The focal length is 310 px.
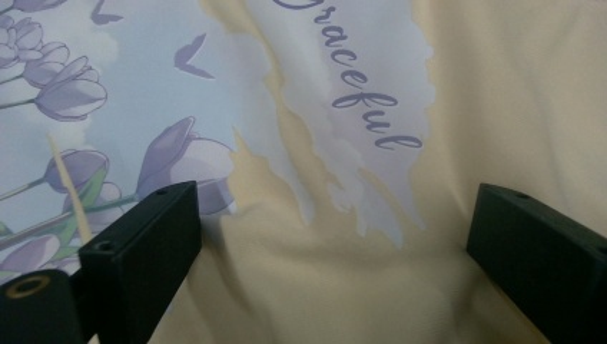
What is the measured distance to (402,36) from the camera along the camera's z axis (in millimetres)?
97

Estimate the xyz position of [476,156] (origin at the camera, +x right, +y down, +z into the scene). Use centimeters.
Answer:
(5.0, -0.4, 9.0)

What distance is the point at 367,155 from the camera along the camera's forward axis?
0.091 meters

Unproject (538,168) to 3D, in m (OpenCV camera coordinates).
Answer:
(0.067, -0.001, 0.087)

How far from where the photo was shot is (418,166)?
90 millimetres

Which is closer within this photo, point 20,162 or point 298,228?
point 298,228

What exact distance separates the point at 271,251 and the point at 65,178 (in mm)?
79

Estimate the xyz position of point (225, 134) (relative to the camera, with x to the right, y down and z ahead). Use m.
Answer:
(-0.023, -0.011, 0.093)

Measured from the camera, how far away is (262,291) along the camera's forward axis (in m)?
0.082

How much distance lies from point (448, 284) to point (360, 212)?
3.0cm

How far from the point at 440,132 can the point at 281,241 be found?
0.056 m

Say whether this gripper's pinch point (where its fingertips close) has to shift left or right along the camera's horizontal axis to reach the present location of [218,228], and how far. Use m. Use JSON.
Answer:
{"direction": "left", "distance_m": 0.033}

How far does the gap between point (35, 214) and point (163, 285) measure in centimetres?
6.8

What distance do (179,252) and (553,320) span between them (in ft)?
0.276

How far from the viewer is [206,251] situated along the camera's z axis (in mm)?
87

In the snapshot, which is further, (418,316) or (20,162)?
(20,162)

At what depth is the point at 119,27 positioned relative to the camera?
11.9cm

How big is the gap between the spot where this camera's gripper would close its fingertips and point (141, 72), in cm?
8.2

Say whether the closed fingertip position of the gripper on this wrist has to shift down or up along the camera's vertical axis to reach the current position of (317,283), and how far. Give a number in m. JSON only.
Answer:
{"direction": "down", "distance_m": 0.023}

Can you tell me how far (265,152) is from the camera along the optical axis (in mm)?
92

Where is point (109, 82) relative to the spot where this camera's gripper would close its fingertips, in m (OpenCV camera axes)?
(-0.080, -0.040, 0.002)

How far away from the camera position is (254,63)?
9.6 centimetres

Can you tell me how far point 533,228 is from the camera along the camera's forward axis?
68mm

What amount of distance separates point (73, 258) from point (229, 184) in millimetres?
47
